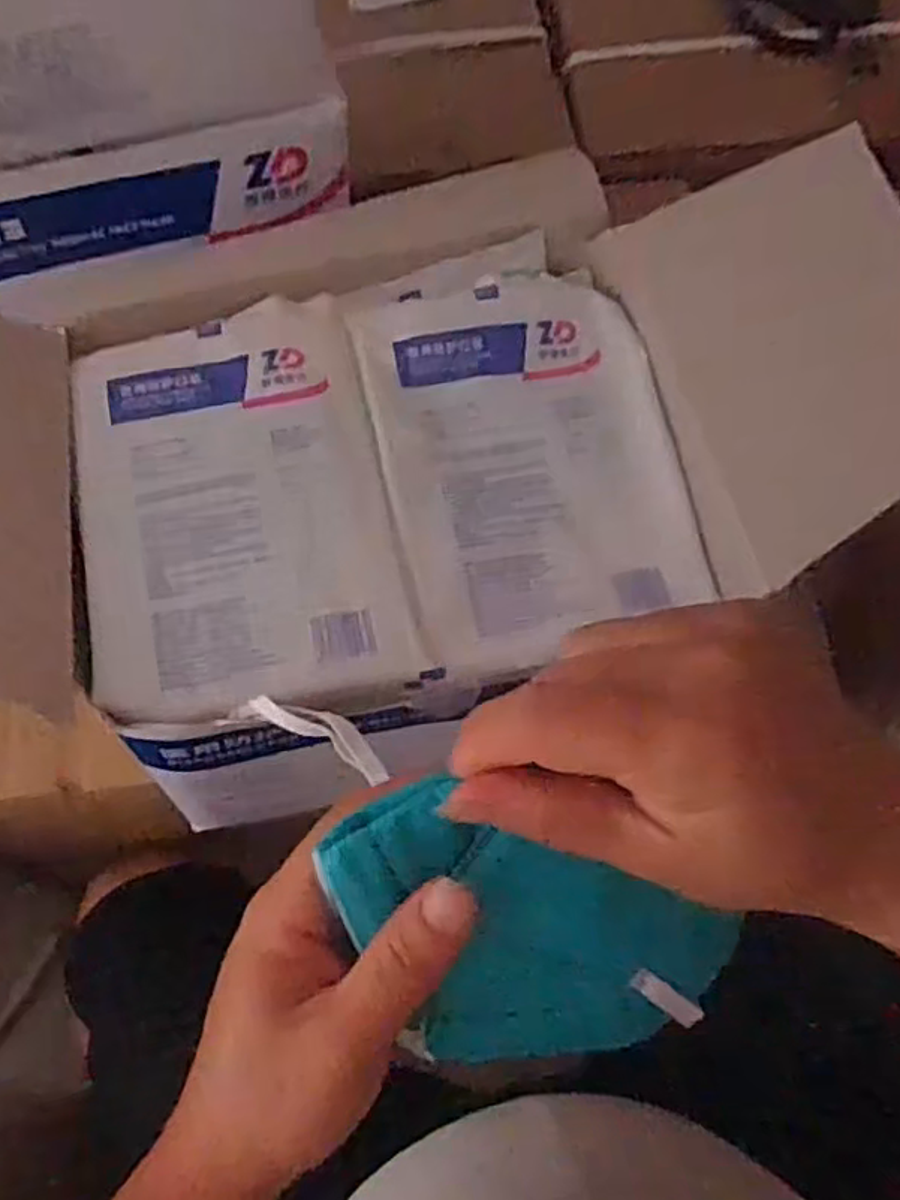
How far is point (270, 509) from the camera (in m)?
0.365
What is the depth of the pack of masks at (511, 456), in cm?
38.9
